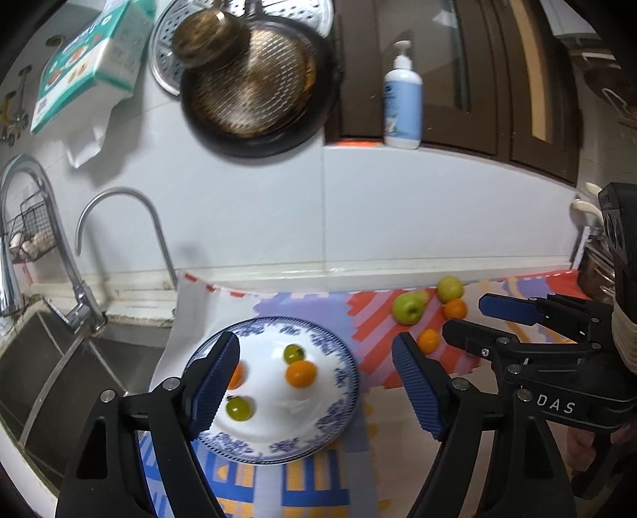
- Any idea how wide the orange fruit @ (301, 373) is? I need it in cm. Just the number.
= 3.4
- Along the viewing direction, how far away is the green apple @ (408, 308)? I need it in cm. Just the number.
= 33.1
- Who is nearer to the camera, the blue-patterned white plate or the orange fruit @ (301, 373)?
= blue-patterned white plate
